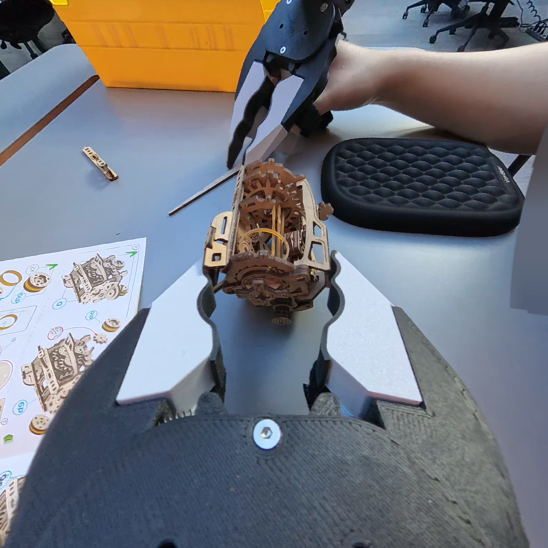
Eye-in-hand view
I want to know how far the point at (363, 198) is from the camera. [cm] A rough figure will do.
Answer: roughly 21 cm
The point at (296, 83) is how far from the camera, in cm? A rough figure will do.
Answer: roughly 21 cm
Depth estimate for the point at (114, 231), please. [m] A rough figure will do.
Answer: roughly 0.22 m
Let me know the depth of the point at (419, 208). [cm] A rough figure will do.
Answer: roughly 20 cm
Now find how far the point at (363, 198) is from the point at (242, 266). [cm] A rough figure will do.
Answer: roughly 15 cm
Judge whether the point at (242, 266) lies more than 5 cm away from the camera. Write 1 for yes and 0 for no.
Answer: 1
